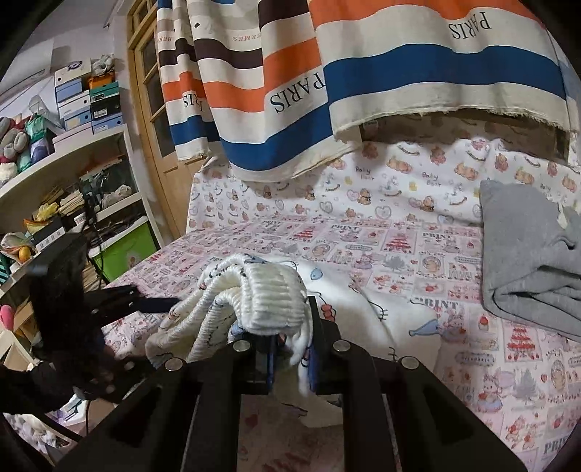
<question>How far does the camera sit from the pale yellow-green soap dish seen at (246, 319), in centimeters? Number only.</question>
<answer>can't see any pale yellow-green soap dish</answer>
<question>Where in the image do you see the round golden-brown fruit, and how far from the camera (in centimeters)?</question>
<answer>not in view</answer>
<question>depth of the point at (200, 66)
In centimeters, please. Number only.</question>
<answer>37.1</answer>
<question>What is the distance between the camera and the bed seen at (400, 247), in centimeters? Number only.</question>
<answer>31.5</answer>
<question>Find a striped hanging cloth. Give the pixel, then the depth in centimeters.</question>
<answer>(363, 79), 25.9 cm</answer>
